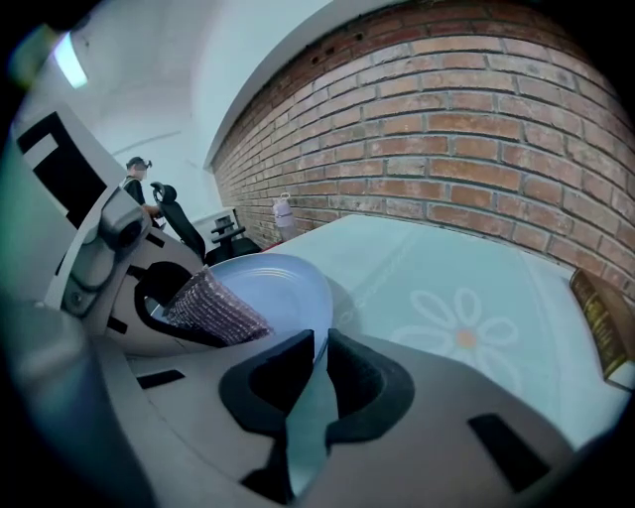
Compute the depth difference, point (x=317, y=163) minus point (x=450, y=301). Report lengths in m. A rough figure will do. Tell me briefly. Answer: My estimate is 0.41 meters.
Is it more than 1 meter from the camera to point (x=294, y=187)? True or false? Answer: false
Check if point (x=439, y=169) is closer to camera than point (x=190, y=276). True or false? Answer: false
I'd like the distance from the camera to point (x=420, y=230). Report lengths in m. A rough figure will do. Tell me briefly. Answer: It's about 0.34 meters away.
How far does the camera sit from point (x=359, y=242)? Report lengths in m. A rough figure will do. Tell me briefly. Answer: I'd estimate 0.32 meters.
